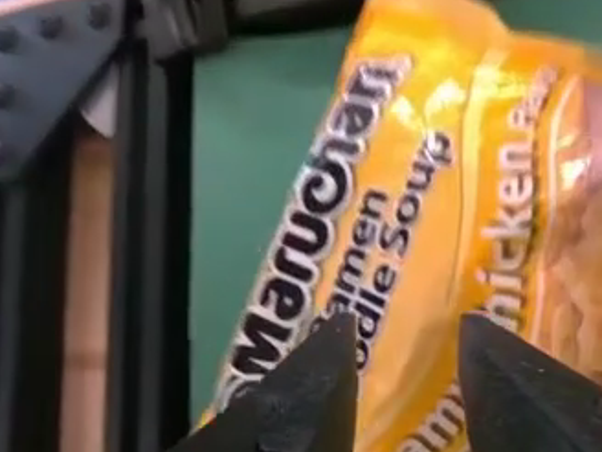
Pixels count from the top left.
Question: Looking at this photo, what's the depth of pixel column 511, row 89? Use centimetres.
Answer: 12.9

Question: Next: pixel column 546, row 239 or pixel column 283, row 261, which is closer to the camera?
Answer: pixel column 546, row 239

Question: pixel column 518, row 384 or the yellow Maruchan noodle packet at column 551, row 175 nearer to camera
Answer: pixel column 518, row 384

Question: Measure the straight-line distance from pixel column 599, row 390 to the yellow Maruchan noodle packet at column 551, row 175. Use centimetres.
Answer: 5.6

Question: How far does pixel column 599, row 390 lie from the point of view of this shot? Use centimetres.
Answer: 7.1

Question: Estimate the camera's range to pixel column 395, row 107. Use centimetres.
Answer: 13.9

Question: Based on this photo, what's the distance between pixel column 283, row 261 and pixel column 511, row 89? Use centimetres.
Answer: 6.7

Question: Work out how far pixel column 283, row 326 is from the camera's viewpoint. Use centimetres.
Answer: 14.3

